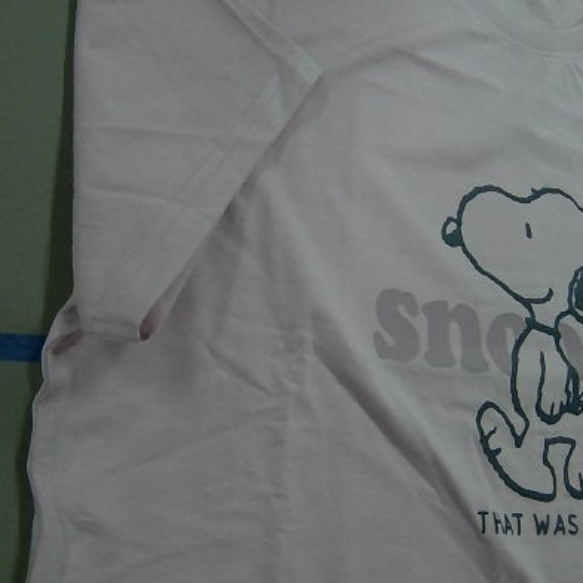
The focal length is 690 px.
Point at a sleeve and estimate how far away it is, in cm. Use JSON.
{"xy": [189, 82], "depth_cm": 30.6}
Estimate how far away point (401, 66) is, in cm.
36.6
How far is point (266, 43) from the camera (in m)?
0.330
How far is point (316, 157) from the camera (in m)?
0.329
